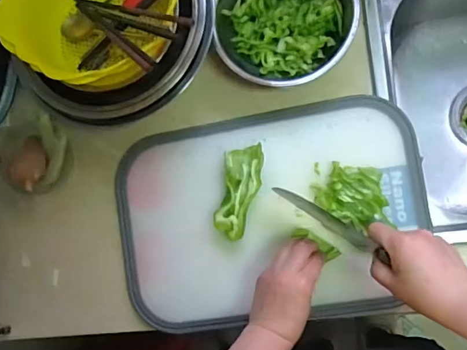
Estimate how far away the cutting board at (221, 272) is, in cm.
59.3
